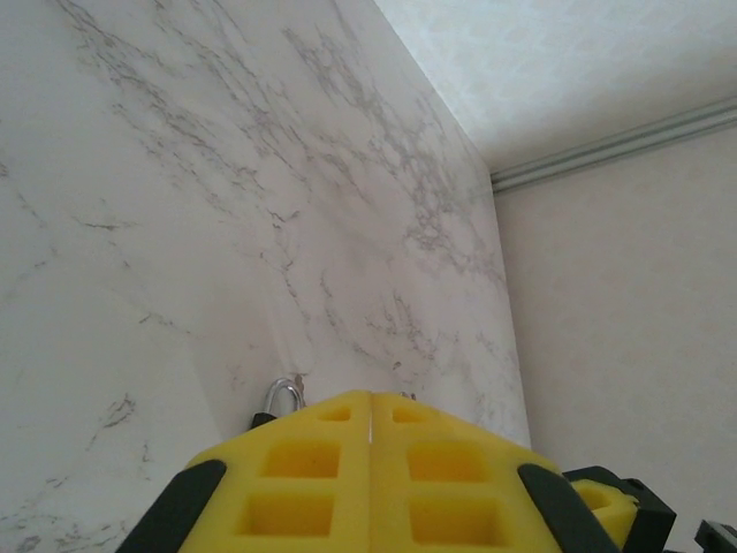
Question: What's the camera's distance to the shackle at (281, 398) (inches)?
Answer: 9.3 in

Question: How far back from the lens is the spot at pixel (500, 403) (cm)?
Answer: 58.2 cm

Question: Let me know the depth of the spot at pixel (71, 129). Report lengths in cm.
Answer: 17.2 cm

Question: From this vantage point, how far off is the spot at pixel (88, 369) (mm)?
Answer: 159 mm

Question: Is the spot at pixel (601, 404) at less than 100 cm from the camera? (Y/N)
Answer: Y

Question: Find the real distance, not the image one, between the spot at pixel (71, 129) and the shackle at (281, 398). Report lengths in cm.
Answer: 15.3 cm

